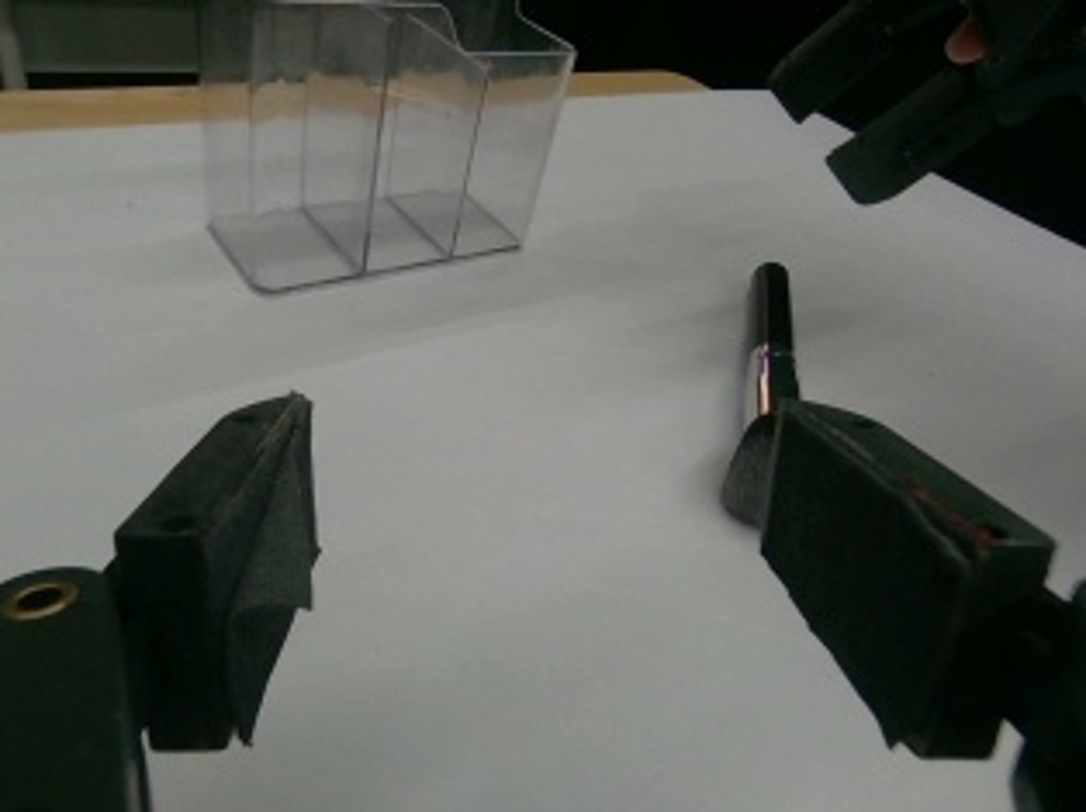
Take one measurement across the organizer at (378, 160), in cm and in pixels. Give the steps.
Real size: about 13.1 cm
Opposite edges: (205, 146), (548, 146)
Size in the image = 548 - 205 = 343 px
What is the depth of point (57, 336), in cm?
23.7
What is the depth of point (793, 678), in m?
0.195
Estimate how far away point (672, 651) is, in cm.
19.4
